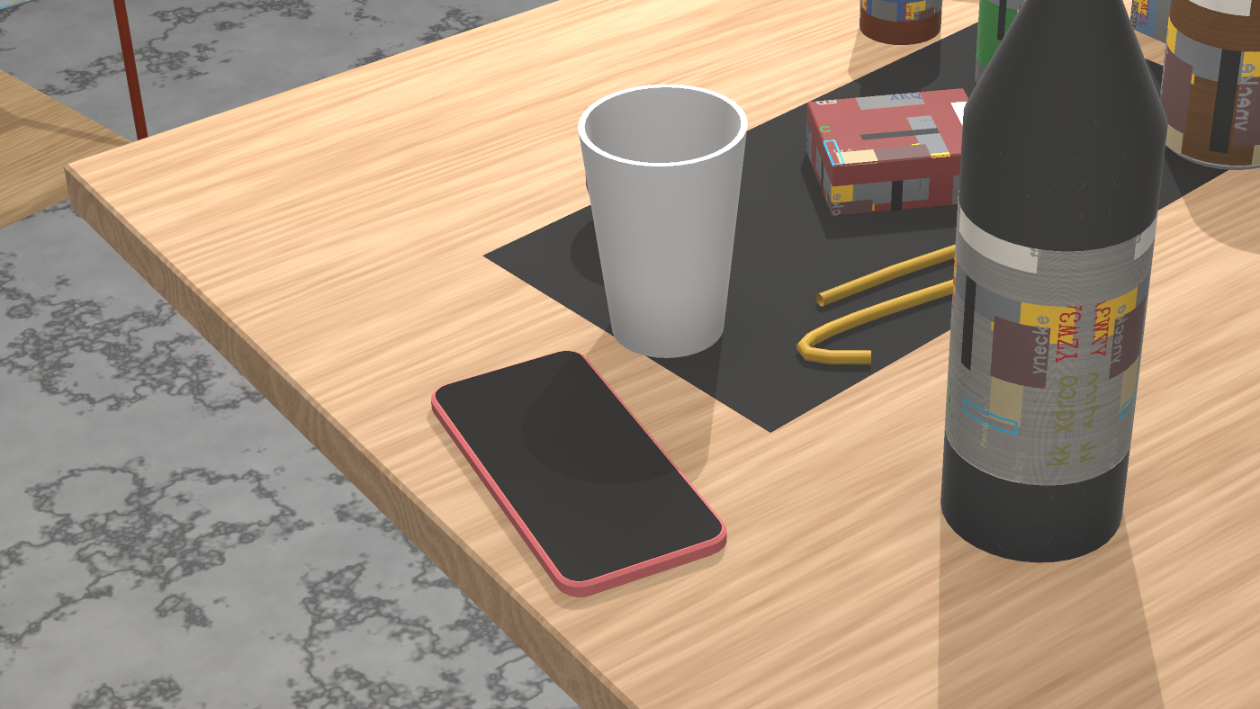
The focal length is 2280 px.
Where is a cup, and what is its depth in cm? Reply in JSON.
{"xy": [664, 211], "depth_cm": 100.8}
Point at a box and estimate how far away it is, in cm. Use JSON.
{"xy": [887, 150], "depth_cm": 115.6}
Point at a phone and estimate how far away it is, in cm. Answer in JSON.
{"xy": [577, 473], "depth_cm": 97.9}
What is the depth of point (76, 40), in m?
2.765
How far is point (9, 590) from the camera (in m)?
1.915
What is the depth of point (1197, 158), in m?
1.189
